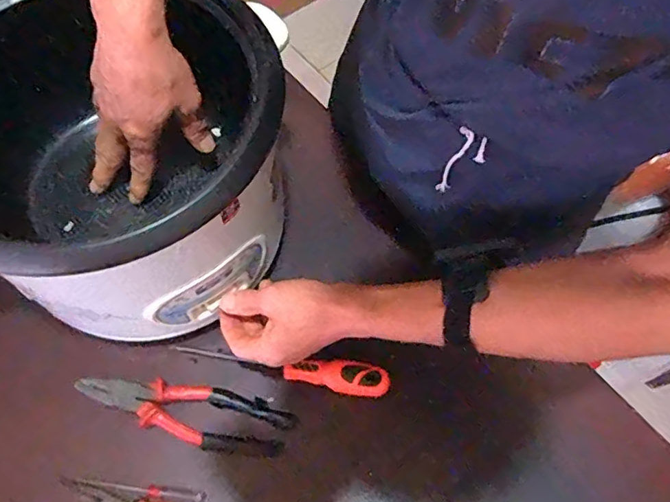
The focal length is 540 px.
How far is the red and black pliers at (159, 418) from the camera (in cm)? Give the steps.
Opposite edges: (78, 391), (282, 443)
Actual size across the line of sight: about 20.9 cm
Apparent size = sqrt((282 - 78)^2 + (443 - 391)^2) = 211 px
Depth = focal length * actual size / apparent size = 540 * 20.9 / 211 = 53.5 cm
